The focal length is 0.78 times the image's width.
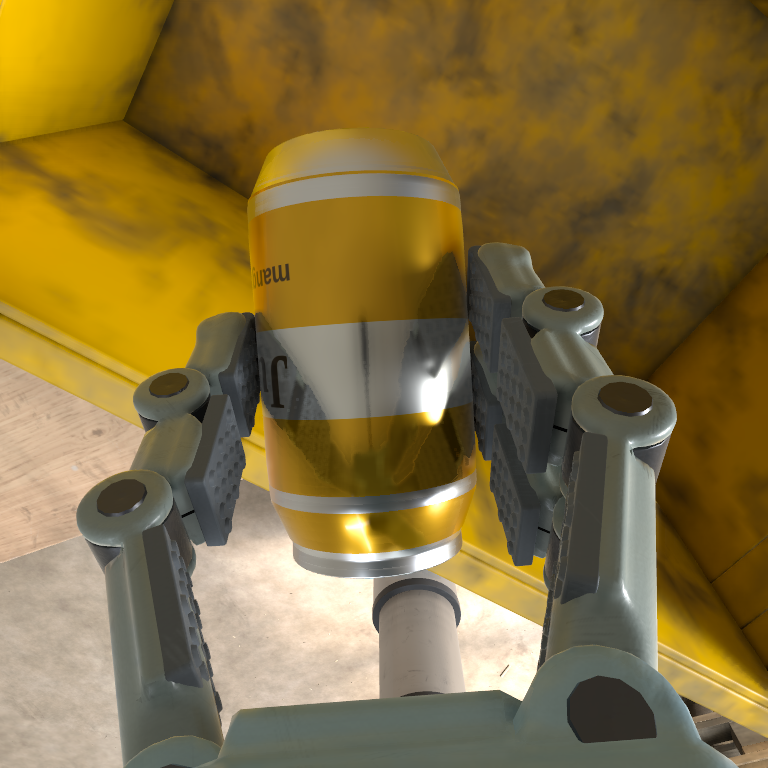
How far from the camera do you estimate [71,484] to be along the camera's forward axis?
58.5 centimetres

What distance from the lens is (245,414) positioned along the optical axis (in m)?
0.133

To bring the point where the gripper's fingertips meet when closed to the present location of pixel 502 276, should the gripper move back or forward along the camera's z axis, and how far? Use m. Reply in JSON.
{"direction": "back", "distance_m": 0.021}

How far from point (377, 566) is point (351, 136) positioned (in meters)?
0.093

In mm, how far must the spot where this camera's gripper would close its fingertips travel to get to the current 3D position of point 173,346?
119

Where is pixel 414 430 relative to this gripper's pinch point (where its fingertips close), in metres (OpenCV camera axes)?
(0.011, 0.017, -0.016)

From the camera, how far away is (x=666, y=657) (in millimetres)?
281

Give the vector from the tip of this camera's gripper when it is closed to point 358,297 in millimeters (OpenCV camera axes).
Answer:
(0, -10, -20)

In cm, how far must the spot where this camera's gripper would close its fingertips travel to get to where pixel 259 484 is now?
10.7

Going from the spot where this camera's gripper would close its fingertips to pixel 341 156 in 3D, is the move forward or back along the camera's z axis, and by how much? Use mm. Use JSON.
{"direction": "back", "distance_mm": 20}

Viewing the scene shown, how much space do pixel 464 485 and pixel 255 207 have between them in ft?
0.258

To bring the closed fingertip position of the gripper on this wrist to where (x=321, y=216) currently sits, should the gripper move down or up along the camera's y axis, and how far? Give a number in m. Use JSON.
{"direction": "up", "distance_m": 0.027}

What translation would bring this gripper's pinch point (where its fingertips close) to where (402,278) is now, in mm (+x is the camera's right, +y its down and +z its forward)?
(9, -15, -19)

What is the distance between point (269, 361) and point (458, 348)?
0.140 feet

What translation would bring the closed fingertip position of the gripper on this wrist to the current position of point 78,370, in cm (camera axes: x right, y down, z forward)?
(-10.0, 0.3, 6.3)

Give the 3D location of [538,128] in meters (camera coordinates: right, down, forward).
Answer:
(0.111, -0.183, 0.434)

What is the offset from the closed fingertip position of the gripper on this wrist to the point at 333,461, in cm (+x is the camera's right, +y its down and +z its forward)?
(-0.6, 2.4, -1.7)

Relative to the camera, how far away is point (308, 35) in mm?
406

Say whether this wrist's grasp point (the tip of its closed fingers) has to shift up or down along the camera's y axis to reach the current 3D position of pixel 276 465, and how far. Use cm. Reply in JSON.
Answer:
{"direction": "down", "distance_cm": 2.6}

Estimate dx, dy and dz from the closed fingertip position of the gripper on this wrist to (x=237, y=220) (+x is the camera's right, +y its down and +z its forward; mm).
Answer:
(-92, -100, 255)
